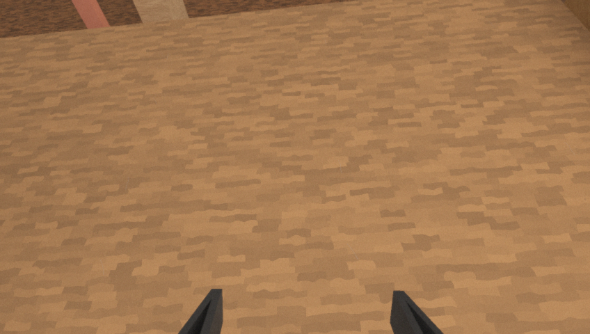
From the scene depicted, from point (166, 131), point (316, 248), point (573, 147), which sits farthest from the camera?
point (166, 131)

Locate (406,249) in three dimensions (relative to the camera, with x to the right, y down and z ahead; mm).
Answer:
(118, 87, 405)

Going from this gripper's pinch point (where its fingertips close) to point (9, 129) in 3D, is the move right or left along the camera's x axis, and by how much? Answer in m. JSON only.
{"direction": "left", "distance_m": 0.449}

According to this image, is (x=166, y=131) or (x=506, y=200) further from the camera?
(x=166, y=131)

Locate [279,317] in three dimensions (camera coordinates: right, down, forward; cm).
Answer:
(-1.5, 14.7, 37.4)

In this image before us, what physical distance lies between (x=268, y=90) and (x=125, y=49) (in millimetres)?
310

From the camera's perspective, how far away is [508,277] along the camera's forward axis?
0.375m

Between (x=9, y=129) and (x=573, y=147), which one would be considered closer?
(x=573, y=147)

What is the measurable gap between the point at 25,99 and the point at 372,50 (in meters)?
0.584

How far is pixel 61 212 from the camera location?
48.3cm

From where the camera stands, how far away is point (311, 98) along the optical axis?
1.869 ft

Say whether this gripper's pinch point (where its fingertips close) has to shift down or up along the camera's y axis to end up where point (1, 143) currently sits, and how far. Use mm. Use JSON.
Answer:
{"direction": "up", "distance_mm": 88}

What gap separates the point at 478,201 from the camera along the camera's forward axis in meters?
0.432

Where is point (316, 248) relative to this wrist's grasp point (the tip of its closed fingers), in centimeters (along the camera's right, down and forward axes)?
(1.8, 3.6, 27.1)

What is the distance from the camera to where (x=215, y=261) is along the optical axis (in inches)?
16.48

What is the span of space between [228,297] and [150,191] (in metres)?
0.183

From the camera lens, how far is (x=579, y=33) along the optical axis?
1.975 feet

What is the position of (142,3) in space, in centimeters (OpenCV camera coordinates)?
(-62.4, -67.2, 157.1)

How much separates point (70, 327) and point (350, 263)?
11.52 inches

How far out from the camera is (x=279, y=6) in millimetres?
2030

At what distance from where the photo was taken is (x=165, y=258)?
16.81 inches

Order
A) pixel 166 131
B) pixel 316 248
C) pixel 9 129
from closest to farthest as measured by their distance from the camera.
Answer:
pixel 316 248 → pixel 166 131 → pixel 9 129

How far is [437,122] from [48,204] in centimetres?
52.0

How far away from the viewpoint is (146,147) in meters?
0.540

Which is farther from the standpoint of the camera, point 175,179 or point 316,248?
point 175,179

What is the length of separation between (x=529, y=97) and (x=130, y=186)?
0.551 m

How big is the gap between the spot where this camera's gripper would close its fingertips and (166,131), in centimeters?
46.5
